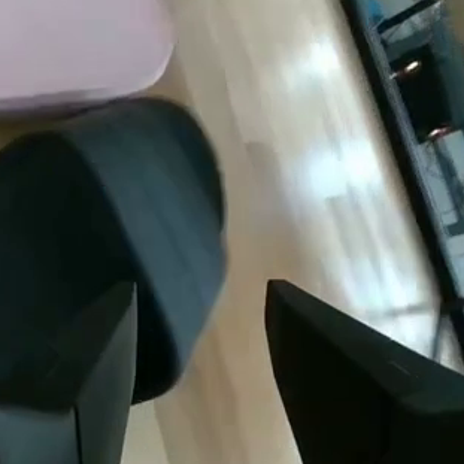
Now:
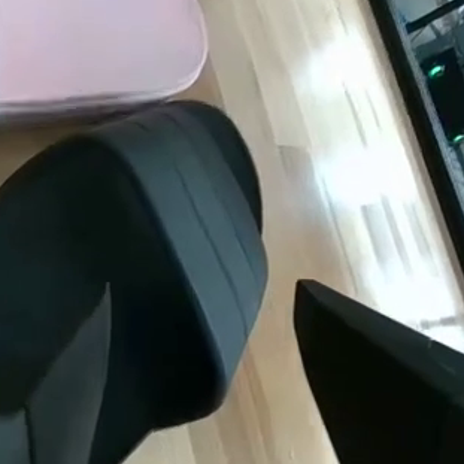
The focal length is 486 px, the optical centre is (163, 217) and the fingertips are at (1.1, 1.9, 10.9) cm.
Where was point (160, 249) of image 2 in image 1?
[120, 243]
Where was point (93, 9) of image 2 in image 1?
[57, 9]
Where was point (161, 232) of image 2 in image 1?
[121, 226]
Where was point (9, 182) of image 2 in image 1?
out of view
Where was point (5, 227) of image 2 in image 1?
out of view
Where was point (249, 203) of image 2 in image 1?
[209, 195]
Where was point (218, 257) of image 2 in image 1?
[177, 250]
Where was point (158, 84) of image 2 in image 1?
[124, 81]
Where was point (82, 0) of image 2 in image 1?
[46, 1]
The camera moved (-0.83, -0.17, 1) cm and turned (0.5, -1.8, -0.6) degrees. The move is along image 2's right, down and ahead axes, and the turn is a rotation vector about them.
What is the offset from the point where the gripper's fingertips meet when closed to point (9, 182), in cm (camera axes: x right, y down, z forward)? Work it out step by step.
Same point in image 1: out of view, so can't triangulate
Depth by eye ≈ 13.9 cm
Right of the camera = (x - centre x) × depth / focal length = (9 - 163) × 13.9 / 486 = -4.4 cm
Down from the camera = (y - centre y) × depth / focal length = (182 - 217) × 13.9 / 486 = -1.0 cm
From the fingertips = (right, down, depth) - fingertips = (-4.4, -1.0, 13.9) - (1.1, 1.9, 10.9) = (-5.5, -2.9, 3.0) cm
Would closing now pinch that exact spot? no
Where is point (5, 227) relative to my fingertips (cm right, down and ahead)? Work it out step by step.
Same point in image 1: out of view, so can't triangulate
Depth by eye ≈ 13.4 cm
Right of the camera = (x - centre x) × depth / focal length = (5 - 163) × 13.4 / 486 = -4.4 cm
Down from the camera = (y - centre y) × depth / focal length = (227 - 217) × 13.4 / 486 = 0.3 cm
From the fingertips = (right, down, depth) - fingertips = (-4.4, 0.3, 13.4) - (1.1, 1.9, 10.9) = (-5.5, -1.6, 2.5) cm
Would closing now pinch that exact spot? no
